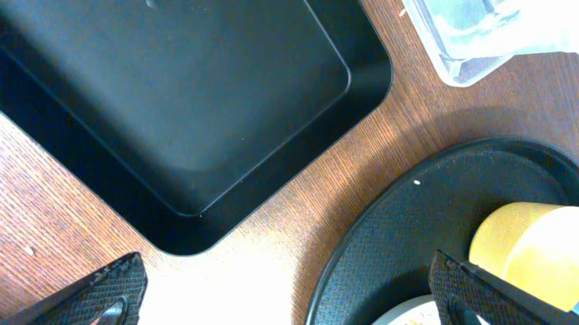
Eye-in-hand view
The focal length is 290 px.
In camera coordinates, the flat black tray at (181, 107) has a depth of 20.3 centimeters.
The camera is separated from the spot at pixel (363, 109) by 20.7 centimeters.
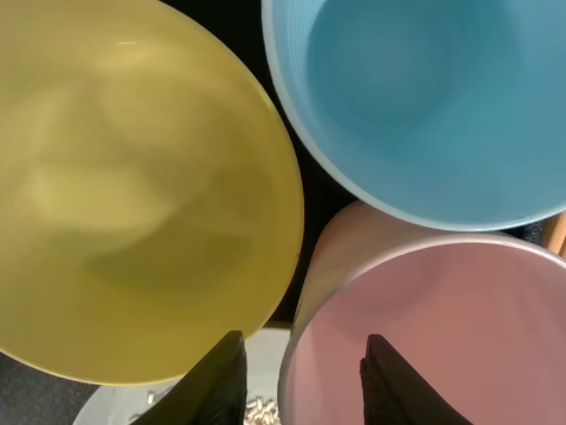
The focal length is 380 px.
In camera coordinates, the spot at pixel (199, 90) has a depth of 14.8 centimeters.
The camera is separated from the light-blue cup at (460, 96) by 13.5 centimeters.
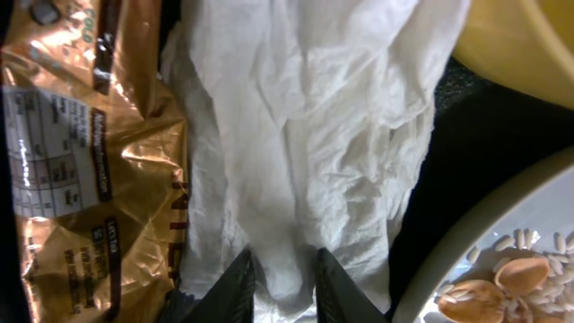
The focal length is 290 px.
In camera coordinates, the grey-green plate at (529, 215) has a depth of 9.6 centimeters.
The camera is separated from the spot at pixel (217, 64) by 6.8 centimeters.
